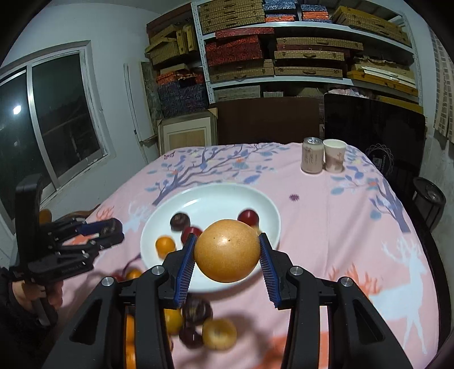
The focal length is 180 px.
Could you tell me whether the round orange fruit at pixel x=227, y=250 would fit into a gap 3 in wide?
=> Yes
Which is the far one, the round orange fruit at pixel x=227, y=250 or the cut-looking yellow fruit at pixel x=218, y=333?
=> The cut-looking yellow fruit
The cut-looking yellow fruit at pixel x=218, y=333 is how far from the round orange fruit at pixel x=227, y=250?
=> Around 13.5 cm
